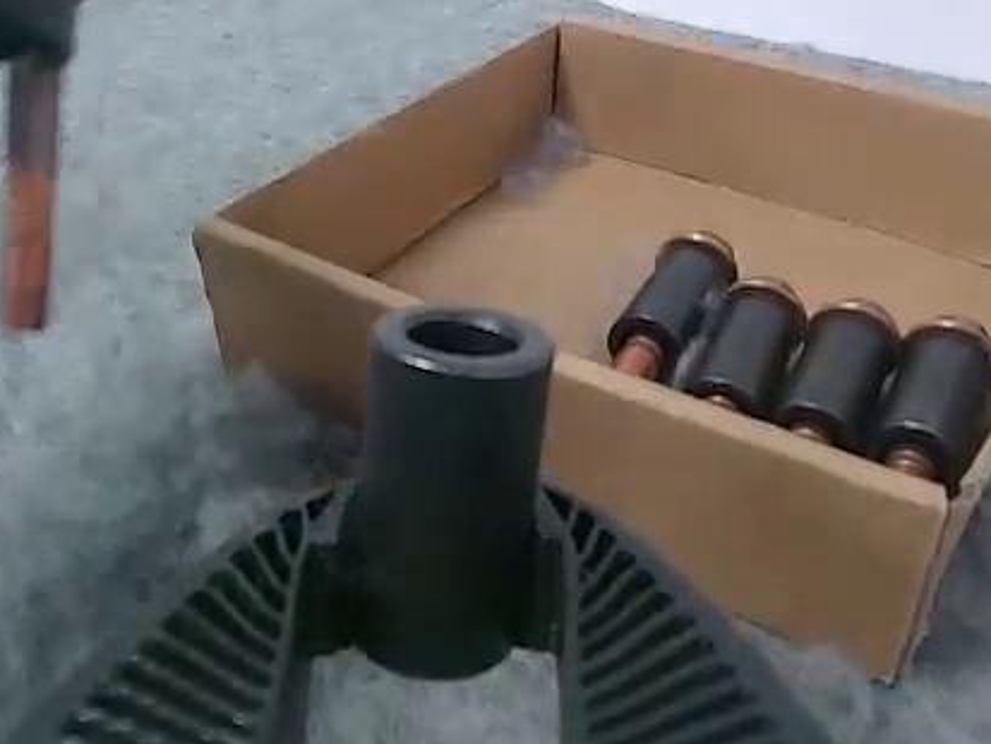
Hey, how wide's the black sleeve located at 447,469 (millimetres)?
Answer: 18mm.
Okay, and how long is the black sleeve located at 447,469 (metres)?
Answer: 0.036m.
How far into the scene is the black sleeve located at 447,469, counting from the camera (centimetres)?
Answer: 9.9cm.
